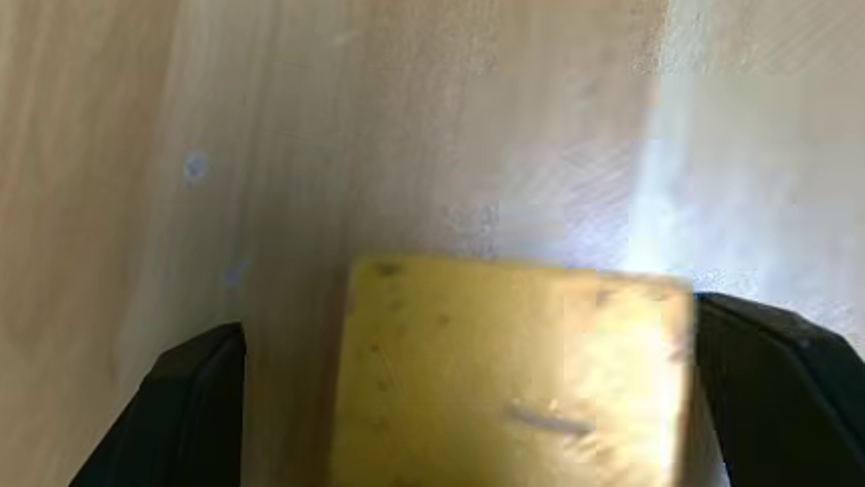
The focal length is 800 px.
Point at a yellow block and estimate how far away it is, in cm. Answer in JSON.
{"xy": [510, 429], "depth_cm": 10.5}
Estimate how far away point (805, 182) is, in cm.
13.5
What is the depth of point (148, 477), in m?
0.085
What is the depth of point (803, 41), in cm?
13.6
